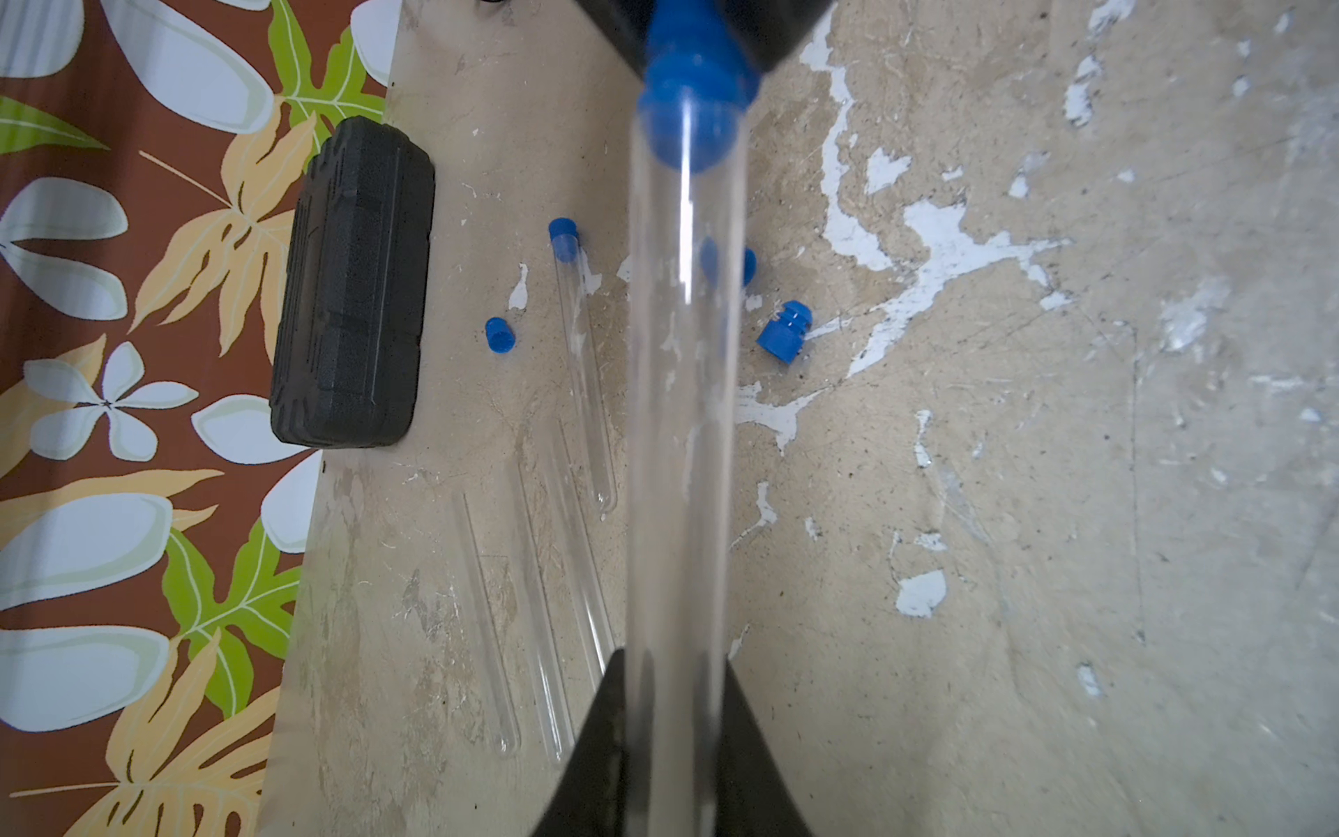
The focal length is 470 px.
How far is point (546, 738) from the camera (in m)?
0.245
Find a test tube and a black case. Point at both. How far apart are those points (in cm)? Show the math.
Test tube: at (583, 370), depth ≈ 26.3 cm
Black case: at (351, 326), depth ≈ 34.5 cm
Gap across the image ≈ 18.9 cm
Depth gap = 34.5 − 26.3 = 8.2 cm
Distance = √(gap across the image² + depth gap²) = √(18.9² + 8.2²) = 20.6 cm
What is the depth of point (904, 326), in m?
0.165
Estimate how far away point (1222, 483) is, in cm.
11.6
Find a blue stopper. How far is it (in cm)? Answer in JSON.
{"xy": [783, 335], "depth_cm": 18.0}
